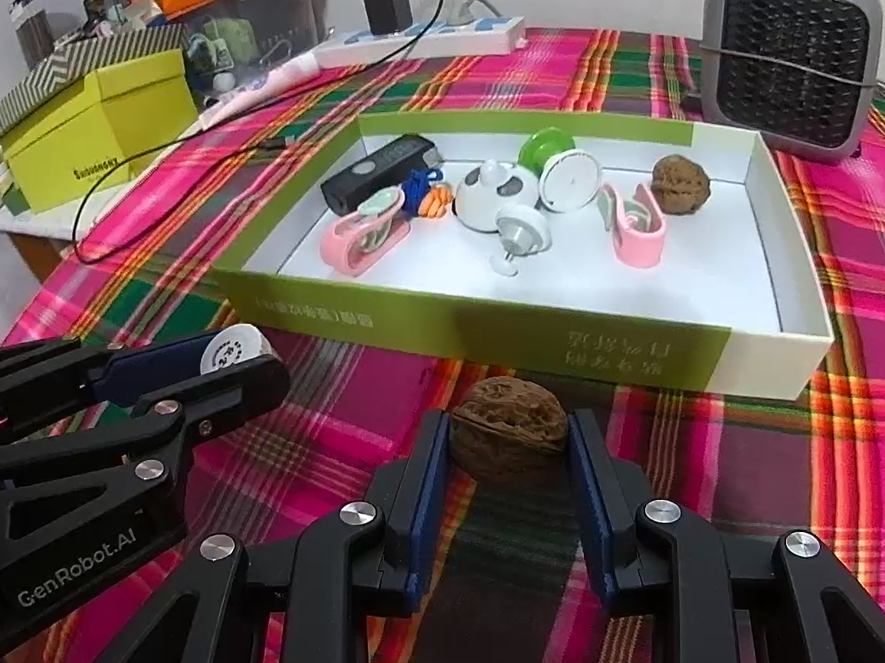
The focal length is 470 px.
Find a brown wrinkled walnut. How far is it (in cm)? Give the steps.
Pixel: (508, 428)
Edge pixels: (451, 429), (566, 433)
Size in the image = sqrt((566 - 451)^2 + (433 - 429)^2) = 115 px
Actual size ≈ 2.8 cm
Depth = focal length * actual size / size in the image = 470 * 2.8 / 115 = 11.4 cm
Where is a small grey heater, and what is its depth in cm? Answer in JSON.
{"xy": [794, 27], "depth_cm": 20.2}
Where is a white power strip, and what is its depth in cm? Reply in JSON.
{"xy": [483, 37], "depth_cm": 42.3}
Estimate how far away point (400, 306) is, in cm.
15.8
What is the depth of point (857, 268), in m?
0.190
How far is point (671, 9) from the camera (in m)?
0.492
